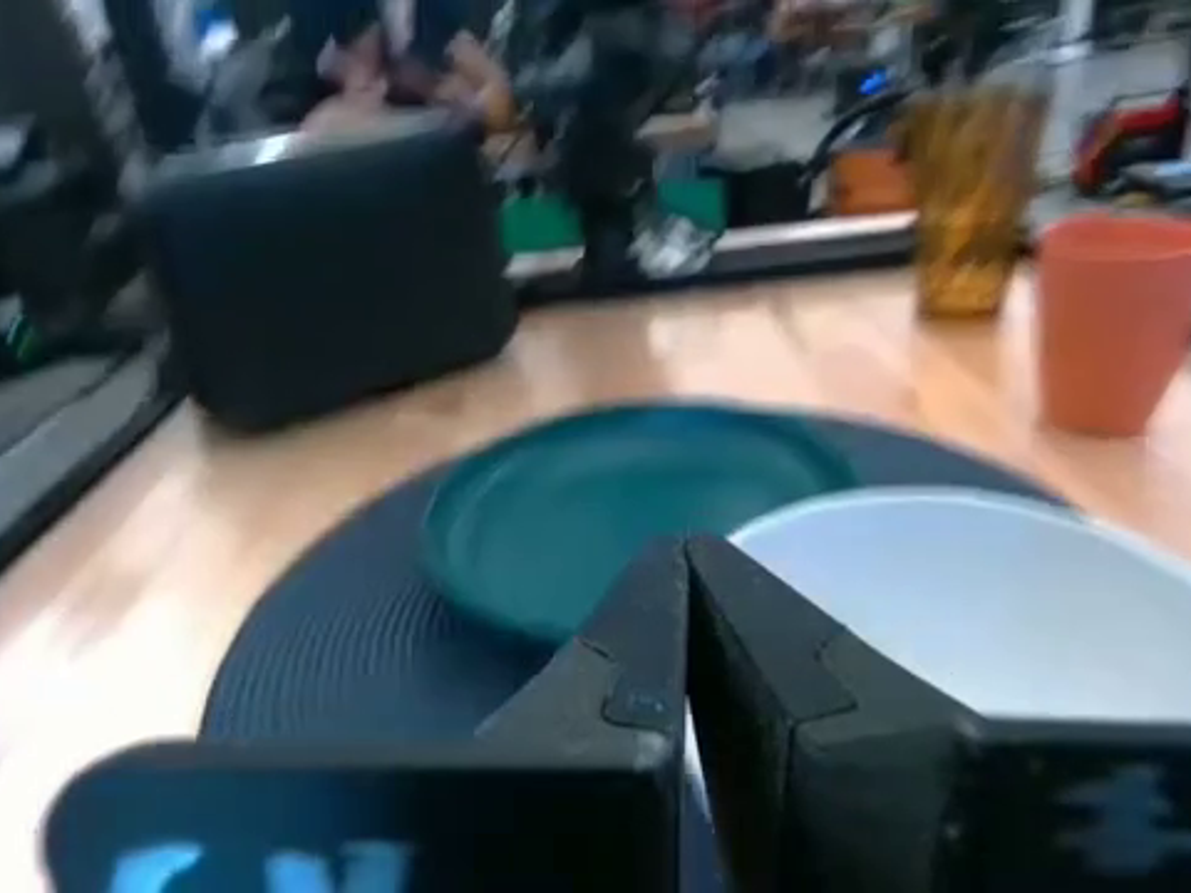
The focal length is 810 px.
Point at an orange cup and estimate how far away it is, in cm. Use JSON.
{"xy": [1125, 261], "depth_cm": 37.6}
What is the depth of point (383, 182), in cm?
53.1
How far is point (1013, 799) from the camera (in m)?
0.035
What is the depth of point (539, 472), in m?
0.425
